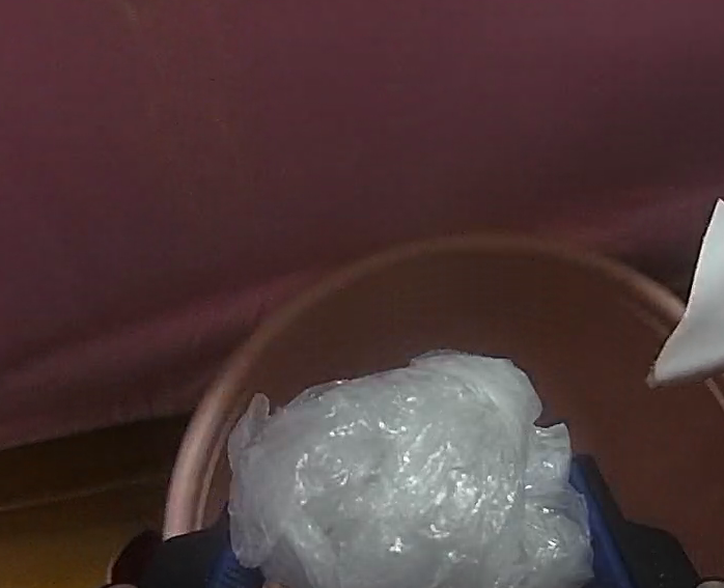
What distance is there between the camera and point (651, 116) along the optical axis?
21.3 centimetres

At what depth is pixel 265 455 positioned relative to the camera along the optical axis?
0.10m

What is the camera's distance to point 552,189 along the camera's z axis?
248 mm

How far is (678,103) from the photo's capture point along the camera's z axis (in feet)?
0.68

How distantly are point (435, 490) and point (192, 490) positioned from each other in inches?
5.65

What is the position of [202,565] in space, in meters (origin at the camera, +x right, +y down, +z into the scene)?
(-0.025, 0.040, 0.088)

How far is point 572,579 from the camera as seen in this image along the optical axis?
3.58 inches

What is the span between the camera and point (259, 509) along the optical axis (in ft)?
0.31

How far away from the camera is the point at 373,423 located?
0.318ft

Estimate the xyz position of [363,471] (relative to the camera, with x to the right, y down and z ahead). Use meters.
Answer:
(0.000, 0.027, 0.093)

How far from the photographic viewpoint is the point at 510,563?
0.09 metres

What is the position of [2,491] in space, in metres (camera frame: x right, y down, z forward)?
(-0.288, 0.151, 0.432)

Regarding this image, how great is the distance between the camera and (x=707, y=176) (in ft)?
0.87
